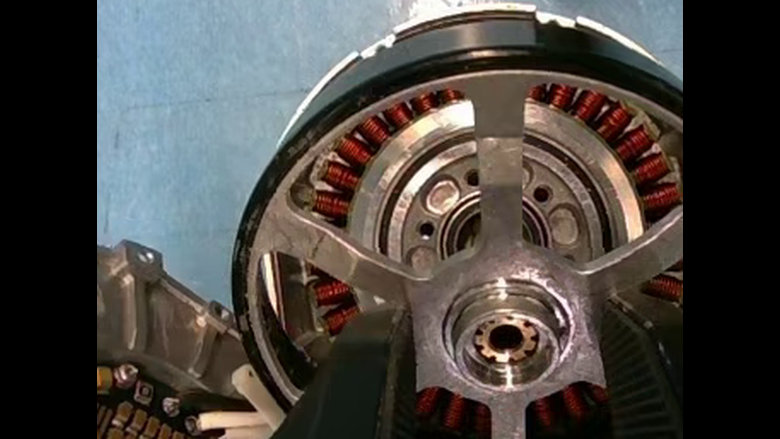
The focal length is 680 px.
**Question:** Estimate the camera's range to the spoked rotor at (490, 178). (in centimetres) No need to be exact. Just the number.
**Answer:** 9

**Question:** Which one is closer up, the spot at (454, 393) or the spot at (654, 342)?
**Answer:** spot at (654, 342)

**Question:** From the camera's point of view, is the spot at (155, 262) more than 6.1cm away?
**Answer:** yes

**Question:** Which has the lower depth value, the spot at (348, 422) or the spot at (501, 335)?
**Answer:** spot at (348, 422)

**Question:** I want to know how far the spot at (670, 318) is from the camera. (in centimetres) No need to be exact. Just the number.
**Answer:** 8

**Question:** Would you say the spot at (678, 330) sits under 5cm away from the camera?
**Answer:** no

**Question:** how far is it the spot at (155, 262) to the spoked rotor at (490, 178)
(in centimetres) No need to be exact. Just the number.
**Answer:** 6

